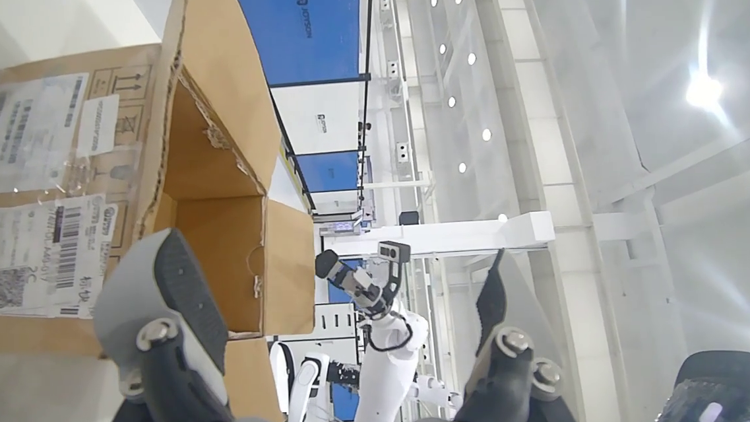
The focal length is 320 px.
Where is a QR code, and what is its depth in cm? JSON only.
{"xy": [8, 282], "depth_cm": 21.5}
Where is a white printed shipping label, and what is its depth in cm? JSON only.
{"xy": [37, 260], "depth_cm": 21.6}
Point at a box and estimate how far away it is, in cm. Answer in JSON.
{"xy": [95, 151], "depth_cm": 22.3}
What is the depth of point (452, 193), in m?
6.359
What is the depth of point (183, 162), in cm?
42.4
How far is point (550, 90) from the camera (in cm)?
473.1
